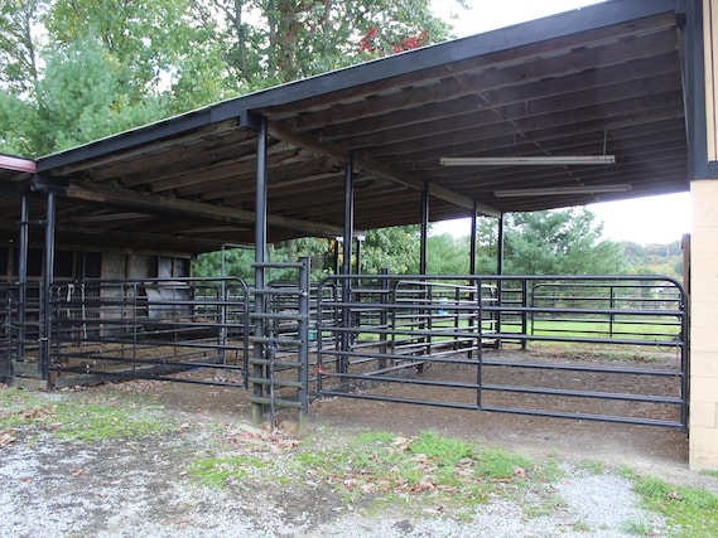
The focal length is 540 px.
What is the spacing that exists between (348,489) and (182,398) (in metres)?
3.19

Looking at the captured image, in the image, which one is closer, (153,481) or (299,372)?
(153,481)

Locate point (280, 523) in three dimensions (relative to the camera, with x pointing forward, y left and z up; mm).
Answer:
(2710, 396, -1285)

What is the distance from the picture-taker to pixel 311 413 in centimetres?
484

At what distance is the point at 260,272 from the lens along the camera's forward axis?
4.68 meters

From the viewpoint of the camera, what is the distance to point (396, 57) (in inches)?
155

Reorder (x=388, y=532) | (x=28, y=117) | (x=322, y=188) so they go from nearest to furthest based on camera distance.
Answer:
(x=388, y=532)
(x=322, y=188)
(x=28, y=117)

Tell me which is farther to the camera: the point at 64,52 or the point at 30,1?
the point at 30,1

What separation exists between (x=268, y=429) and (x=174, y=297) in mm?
9263

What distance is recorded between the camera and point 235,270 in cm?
1428

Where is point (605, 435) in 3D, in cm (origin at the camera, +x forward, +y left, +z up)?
(425, -191, -129)

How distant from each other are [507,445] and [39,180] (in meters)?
5.97

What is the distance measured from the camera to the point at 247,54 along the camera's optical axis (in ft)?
59.6

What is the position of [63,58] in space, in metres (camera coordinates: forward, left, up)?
(11.33, 6.31, 4.50)

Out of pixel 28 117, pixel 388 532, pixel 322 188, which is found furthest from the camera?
pixel 28 117

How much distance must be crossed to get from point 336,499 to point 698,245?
2637 millimetres

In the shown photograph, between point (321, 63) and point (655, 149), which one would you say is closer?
point (655, 149)

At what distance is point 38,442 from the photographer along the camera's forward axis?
4079 millimetres

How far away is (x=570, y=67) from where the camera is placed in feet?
12.7

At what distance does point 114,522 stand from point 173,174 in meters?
4.74

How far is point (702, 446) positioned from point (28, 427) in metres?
5.03

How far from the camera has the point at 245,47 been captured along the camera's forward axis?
59.8 feet

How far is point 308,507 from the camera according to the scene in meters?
2.90
